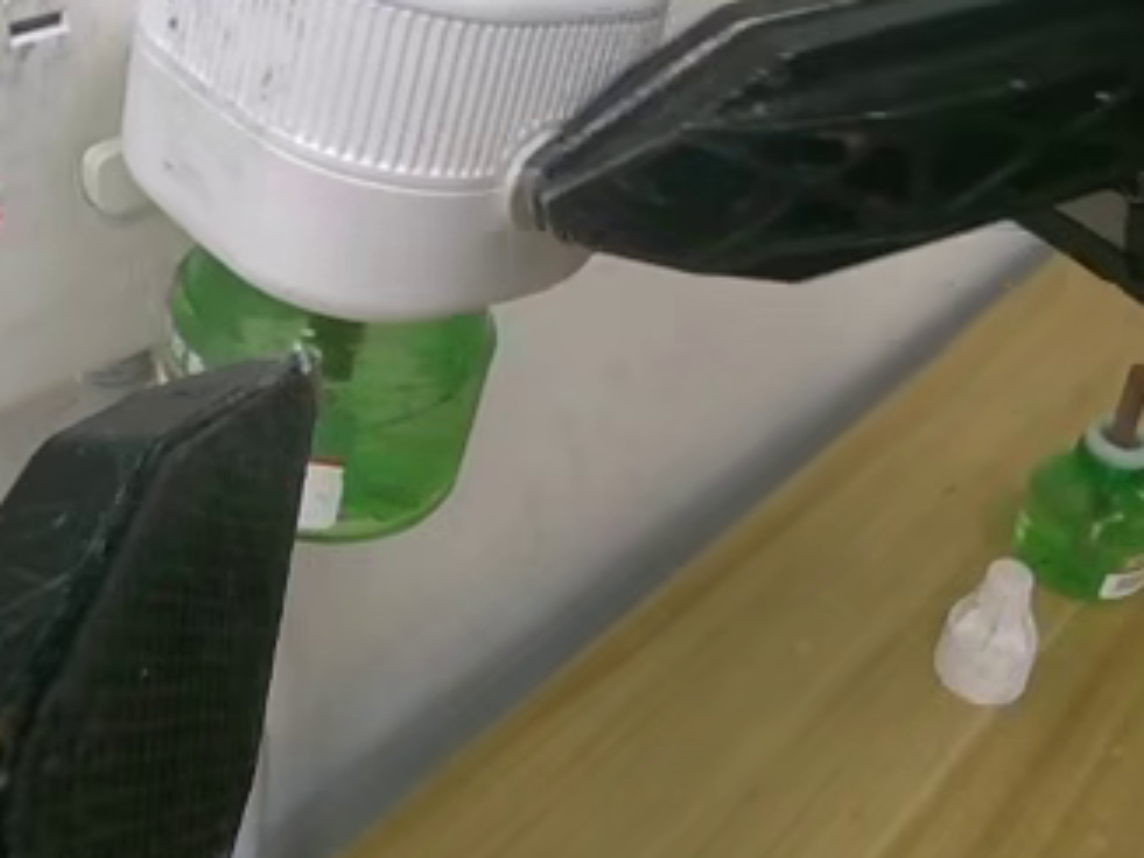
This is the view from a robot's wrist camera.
In the real scene, the white cap and the green liquid bottle are separated by 10.0in, point to point.
A gripper closing on the white cap needs an opening of about 1.0in.
Based on the photo, the length of the white cap is estimated at 1.5in.
